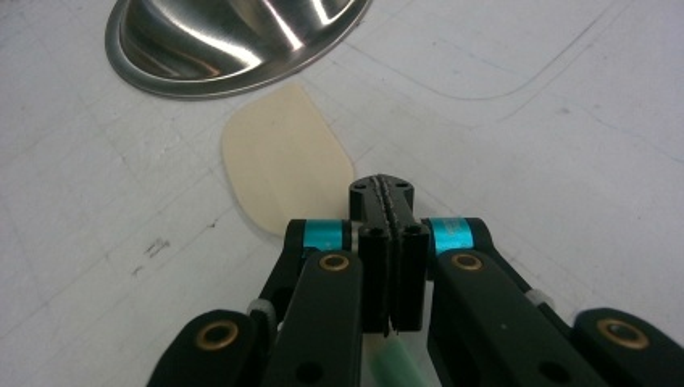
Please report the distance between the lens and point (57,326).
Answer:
11.2cm
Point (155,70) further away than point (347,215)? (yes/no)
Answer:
yes
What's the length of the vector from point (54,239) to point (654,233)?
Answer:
19.2cm
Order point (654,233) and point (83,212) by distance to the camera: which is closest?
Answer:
point (654,233)
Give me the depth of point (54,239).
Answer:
12.9cm
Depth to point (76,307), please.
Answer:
11.4cm
